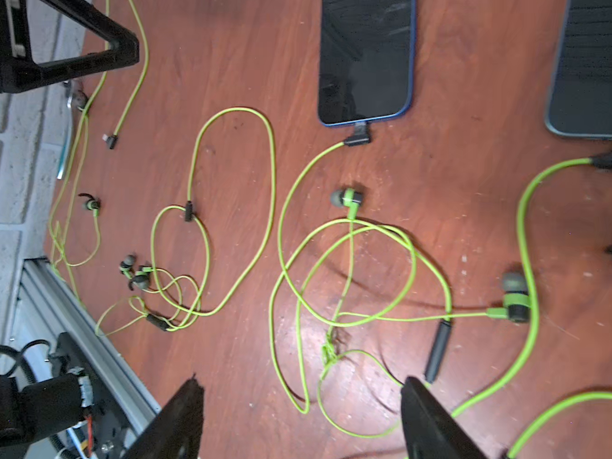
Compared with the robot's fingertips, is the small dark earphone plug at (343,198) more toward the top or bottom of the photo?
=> top
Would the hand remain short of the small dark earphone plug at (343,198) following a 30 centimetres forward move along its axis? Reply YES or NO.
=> NO
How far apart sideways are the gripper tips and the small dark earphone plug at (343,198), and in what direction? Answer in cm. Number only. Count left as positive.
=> -2.7
